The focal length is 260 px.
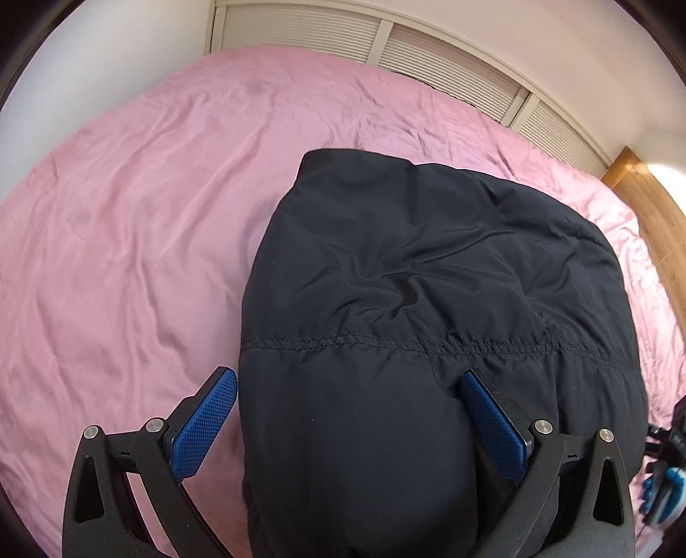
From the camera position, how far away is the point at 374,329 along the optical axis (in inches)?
4.61

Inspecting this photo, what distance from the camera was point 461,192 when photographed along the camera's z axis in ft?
0.566

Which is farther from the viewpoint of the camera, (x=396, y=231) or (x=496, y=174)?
(x=496, y=174)

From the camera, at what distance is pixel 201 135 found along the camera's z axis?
0.248 meters

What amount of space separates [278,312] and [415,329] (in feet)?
0.212

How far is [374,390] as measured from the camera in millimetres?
99

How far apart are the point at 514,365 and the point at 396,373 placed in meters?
0.063

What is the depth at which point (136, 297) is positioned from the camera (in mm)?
142

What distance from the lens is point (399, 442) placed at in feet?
0.286

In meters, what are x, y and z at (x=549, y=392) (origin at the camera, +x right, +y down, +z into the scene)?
(0.103, 0.051, 0.098)

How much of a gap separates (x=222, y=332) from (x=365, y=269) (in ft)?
0.329

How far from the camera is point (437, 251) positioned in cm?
15.1

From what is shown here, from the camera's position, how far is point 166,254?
6.44 inches

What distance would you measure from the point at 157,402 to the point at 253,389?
8.0cm

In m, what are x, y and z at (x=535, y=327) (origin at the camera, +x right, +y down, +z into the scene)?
(0.100, 0.019, 0.115)

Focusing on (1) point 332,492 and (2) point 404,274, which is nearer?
(1) point 332,492

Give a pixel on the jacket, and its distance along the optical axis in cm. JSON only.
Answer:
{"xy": [429, 301], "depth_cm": 12.8}

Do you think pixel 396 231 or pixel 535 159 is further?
pixel 535 159
